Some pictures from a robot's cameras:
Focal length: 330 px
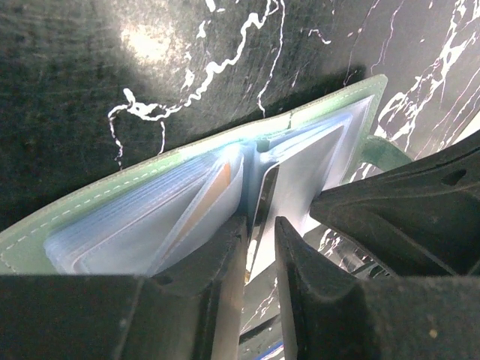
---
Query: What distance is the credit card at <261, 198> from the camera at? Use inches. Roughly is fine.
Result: 5
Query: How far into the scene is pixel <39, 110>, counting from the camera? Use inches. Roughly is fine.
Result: 3
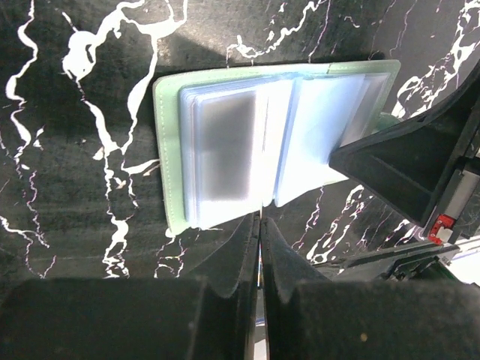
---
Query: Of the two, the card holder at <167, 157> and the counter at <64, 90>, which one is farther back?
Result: card holder
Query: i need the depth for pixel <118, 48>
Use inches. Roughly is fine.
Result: 6
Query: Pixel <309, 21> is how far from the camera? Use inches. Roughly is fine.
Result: 7
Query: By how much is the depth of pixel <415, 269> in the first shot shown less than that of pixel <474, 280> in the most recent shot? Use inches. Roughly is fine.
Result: 22
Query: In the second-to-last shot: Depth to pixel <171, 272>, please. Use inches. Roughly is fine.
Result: 3
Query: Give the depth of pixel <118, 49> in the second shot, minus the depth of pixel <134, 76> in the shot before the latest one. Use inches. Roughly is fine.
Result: 2
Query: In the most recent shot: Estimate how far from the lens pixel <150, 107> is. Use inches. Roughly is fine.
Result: 6
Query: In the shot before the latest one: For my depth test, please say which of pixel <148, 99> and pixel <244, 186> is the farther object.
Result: pixel <244, 186>
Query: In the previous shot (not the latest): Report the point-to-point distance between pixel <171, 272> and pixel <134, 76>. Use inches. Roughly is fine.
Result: 2
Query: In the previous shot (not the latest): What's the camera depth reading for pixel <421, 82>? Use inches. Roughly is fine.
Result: 7
